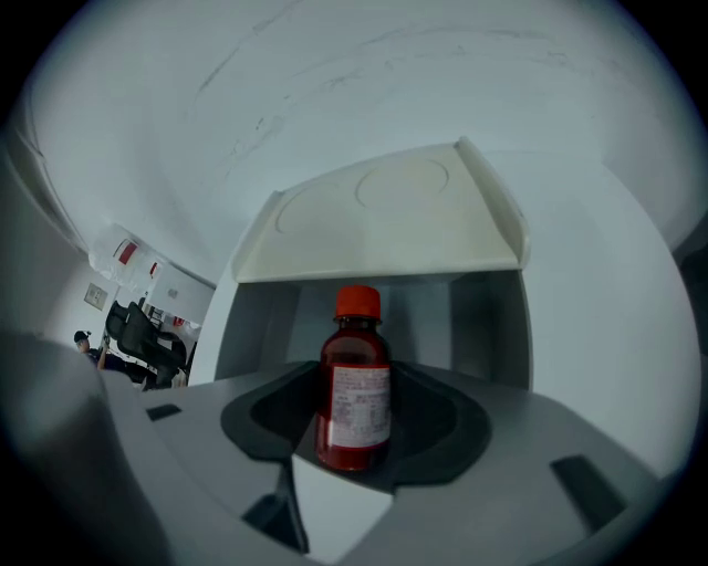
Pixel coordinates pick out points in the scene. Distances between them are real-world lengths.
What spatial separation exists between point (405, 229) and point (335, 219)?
0.05m

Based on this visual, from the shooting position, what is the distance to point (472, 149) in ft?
0.30

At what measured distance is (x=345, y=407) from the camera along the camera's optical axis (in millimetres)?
75

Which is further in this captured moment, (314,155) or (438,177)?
(314,155)

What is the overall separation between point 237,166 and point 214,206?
0.600 feet

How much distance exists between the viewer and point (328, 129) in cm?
20.3

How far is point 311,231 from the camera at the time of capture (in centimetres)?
11.9

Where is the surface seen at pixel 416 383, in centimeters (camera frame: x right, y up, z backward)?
(2.8, -4.6, -6.7)

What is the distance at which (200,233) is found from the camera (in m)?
0.48

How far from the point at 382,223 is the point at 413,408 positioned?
0.10 meters

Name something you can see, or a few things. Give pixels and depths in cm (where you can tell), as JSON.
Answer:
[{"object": "small bottle", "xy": [356, 388], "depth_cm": 7.7}, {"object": "grey box", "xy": [487, 322]}]

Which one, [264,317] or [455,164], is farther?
[264,317]

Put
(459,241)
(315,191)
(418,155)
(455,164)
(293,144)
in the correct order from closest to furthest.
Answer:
1. (459,241)
2. (455,164)
3. (418,155)
4. (315,191)
5. (293,144)

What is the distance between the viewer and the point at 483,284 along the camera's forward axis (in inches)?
4.44

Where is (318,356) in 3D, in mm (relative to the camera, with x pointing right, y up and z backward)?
(-32, -66, -139)

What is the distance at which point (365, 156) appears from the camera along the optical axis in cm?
23.5

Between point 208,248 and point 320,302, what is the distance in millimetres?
719

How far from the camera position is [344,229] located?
0.10 m
